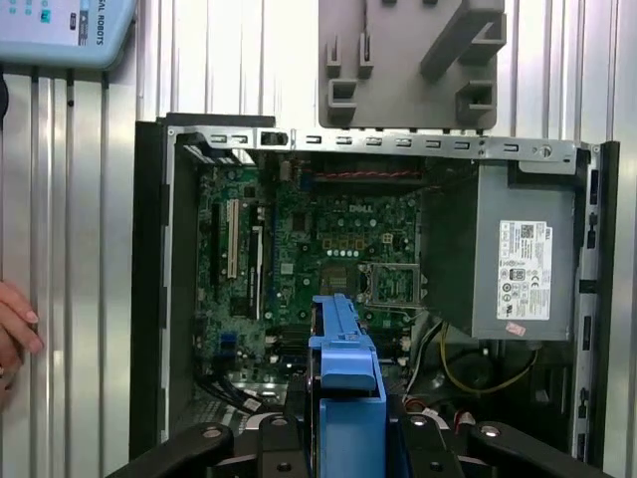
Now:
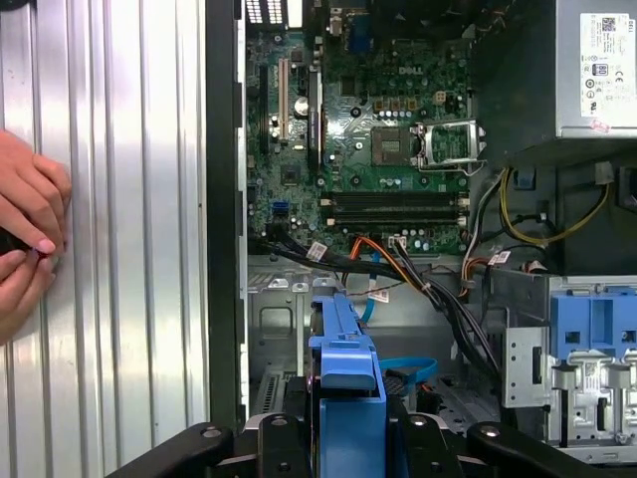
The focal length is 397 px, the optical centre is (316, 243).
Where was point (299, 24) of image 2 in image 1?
[251, 162]
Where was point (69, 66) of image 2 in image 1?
[31, 189]
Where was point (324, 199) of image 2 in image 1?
[270, 336]
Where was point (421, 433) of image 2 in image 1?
on the gripper
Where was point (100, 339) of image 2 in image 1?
[53, 451]
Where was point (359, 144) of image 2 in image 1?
[307, 281]
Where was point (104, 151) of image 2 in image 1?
[63, 272]
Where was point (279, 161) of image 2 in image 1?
[228, 294]
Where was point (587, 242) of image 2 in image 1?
[519, 395]
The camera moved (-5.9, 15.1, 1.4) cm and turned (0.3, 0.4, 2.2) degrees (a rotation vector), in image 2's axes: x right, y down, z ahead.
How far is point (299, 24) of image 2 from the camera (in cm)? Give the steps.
Same point in image 1: (251, 162)
Lens distortion: small
With the camera's turn undone = (251, 162) rotated by (-0.3, -0.4, -2.2) degrees = (245, 167)
Shift in y = 167 - 24 = 143 px
Pixels from centre = 167 - 243 = -76 px
Depth = (focal length · move down - pixels from centre · move ahead) / shift = (397 · 15.1 - (-76) · 1.4) / 143 = (5994.7 - (-106.4)) / 143 = 6101.1 / 143 = 42.7 cm
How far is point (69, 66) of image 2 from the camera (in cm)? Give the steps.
Same point in image 1: (31, 189)
Lens distortion: small
With the camera's turn undone = (31, 189) rotated by (-0.3, -0.4, -2.2) degrees = (25, 202)
Shift in y = 202 - 66 = 136 px
Pixels from centre = 202 - 243 = -41 px
Depth = (focal length · move down - pixels from centre · move ahead) / shift = (397 · 15.1 - (-41) · 1.4) / 136 = (5994.7 - (-57.4)) / 136 = 6052.1 / 136 = 44.5 cm
